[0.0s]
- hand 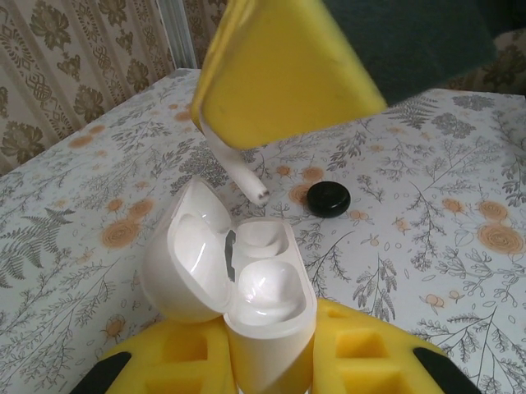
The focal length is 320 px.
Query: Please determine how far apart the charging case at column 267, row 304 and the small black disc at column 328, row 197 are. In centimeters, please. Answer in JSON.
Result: {"value_cm": 29}
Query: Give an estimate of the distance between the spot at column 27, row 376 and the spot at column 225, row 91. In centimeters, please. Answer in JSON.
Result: {"value_cm": 31}
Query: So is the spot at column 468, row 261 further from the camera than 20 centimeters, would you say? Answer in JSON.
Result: {"value": true}
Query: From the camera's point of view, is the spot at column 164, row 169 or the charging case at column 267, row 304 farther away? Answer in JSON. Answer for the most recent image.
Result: {"value": "spot at column 164, row 169"}
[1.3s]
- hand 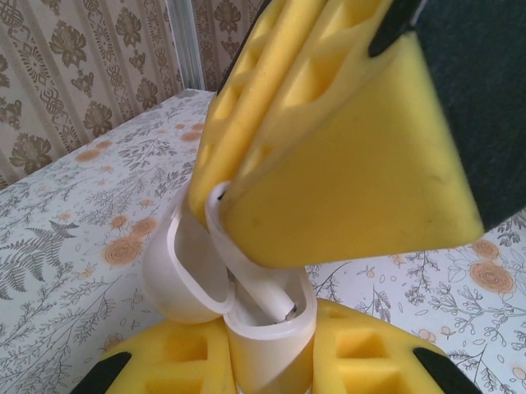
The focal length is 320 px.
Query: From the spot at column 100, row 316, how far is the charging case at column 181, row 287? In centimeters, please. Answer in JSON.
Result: {"value_cm": 30}
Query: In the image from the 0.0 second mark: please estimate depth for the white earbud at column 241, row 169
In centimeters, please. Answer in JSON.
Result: {"value_cm": 9}
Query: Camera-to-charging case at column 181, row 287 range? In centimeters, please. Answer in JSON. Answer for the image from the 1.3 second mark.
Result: {"value_cm": 6}
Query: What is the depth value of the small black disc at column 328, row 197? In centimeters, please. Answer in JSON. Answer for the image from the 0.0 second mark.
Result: {"value_cm": 35}
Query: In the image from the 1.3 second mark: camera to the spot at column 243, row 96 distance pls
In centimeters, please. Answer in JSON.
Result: {"value_cm": 7}
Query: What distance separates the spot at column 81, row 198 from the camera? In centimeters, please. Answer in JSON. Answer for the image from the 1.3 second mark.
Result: {"value_cm": 46}
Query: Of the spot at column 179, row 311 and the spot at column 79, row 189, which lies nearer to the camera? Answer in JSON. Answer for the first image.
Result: {"value": "spot at column 179, row 311"}
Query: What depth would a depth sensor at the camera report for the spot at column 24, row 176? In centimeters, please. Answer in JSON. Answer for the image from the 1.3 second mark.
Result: {"value_cm": 52}
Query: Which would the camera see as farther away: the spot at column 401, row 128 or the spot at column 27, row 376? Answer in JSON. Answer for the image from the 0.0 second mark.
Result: {"value": "spot at column 401, row 128"}
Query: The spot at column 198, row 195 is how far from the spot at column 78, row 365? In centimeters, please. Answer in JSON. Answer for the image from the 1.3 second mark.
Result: {"value_cm": 29}
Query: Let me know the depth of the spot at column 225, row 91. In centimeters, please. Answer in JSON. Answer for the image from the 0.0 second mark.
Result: {"value_cm": 7}
